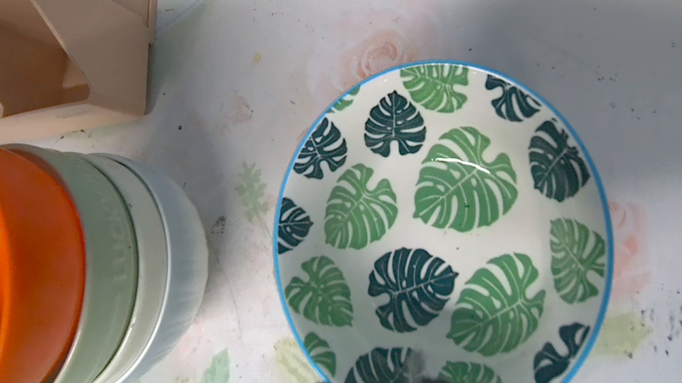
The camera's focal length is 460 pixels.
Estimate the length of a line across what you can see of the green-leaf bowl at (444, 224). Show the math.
Real size ≈ 12.2 cm
Edge pixels: (275, 248), (611, 248)
Size in pixels = 611 - 275 = 336 px
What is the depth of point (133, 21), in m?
0.322
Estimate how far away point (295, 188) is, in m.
0.191
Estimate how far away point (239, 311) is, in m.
0.281
